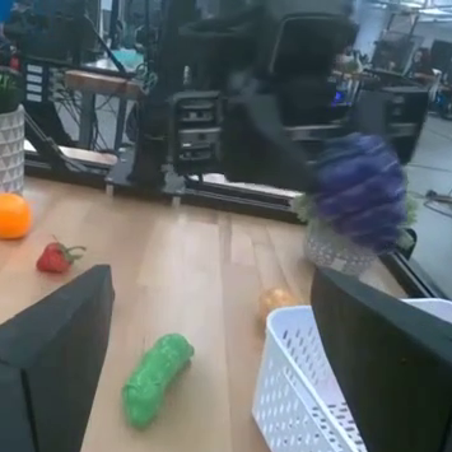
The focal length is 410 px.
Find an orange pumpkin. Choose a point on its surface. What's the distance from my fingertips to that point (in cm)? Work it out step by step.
Where the fingertips would meet: pixel (211, 297), depth ≈ 10.9 cm
Orange pumpkin: pixel (276, 298), depth ≈ 41.3 cm
Forward = object depth − fingertip depth = 41.3 − 10.9 = 30.4 cm
Right of the fingertips ≈ 9.5 cm
Down from the fingertips ≈ 5.3 cm
Distance = √(forward² + right² + down²) = √(30.4² + 9.5² + 5.3²) = 32.3 cm
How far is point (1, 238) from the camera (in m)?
0.487
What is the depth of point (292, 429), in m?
0.255
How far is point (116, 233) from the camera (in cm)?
54.7
